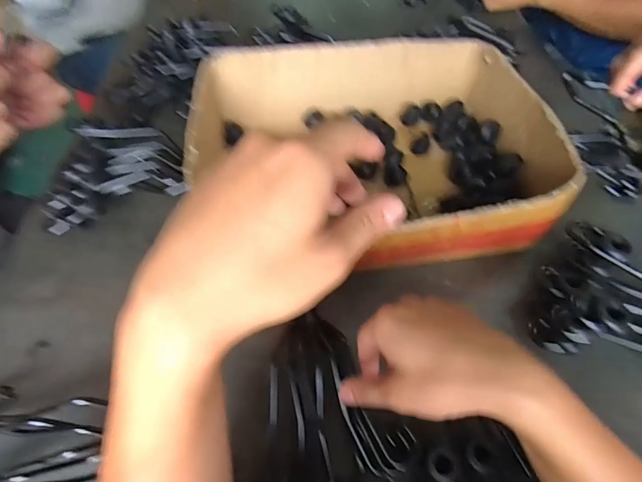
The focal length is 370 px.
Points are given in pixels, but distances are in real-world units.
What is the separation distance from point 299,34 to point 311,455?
62.2cm

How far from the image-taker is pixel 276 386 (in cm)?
34.5

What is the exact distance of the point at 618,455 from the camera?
22.6cm

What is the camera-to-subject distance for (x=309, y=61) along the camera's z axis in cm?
54.4

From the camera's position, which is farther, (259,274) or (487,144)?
(487,144)

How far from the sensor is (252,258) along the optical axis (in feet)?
0.516

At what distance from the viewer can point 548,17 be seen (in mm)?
898

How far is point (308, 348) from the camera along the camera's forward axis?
1.160ft

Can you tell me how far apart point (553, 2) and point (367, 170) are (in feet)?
2.044

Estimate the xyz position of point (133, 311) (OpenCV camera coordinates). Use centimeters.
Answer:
(-8.3, 3.1, 16.3)

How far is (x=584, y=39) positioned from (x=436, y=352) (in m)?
0.946

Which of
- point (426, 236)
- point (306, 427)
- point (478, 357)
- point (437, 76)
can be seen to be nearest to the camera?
point (478, 357)

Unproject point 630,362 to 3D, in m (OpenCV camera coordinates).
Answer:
(0.325, 0.128, 0.385)

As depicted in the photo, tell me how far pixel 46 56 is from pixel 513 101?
61.3cm

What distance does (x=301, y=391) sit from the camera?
345 mm

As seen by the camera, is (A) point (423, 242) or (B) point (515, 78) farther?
(B) point (515, 78)

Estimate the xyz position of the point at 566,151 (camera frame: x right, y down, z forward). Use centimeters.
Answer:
(28.0, -10.2, 41.9)

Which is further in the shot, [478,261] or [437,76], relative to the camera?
[437,76]

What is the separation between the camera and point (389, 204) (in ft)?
0.694

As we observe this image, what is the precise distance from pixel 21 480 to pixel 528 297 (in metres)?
0.537

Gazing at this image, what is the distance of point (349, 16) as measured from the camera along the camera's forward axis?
87.5 cm

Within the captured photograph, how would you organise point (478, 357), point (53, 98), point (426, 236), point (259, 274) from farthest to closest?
point (53, 98)
point (426, 236)
point (478, 357)
point (259, 274)
